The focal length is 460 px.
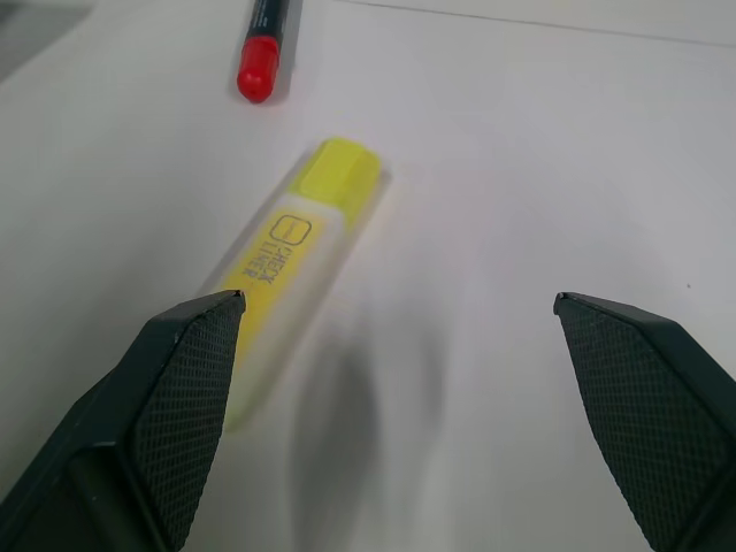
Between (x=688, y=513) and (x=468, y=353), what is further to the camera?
(x=468, y=353)

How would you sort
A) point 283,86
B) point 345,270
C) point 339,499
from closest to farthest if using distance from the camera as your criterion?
point 339,499, point 345,270, point 283,86

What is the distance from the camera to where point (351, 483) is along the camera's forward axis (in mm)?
136

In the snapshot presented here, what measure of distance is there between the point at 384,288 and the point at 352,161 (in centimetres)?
5.5

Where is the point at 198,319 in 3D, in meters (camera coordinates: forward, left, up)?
(0.077, 0.028, -0.007)

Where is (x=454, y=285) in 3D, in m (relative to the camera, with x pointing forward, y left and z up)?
(0.179, -0.037, -0.004)

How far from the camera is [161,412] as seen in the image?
0.063 metres

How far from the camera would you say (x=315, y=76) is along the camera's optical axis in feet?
0.858

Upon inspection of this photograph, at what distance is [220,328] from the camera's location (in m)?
0.088

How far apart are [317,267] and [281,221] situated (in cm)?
2.3

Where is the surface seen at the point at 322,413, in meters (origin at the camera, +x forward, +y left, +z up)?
(0.148, 0.013, -0.045)

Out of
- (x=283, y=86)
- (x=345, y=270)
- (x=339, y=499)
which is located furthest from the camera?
(x=283, y=86)

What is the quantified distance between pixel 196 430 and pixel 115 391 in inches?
0.66

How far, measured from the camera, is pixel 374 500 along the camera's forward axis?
133 mm

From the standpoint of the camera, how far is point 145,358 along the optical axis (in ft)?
0.215

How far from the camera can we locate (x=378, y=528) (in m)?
0.128

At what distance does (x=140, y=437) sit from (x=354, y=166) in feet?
0.487

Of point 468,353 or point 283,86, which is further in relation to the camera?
point 283,86

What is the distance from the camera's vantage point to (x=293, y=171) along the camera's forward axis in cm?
21.3

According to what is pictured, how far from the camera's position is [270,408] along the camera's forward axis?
0.149m

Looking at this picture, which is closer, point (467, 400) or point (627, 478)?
point (627, 478)

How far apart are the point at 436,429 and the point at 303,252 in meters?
0.075

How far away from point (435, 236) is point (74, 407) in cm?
15.4
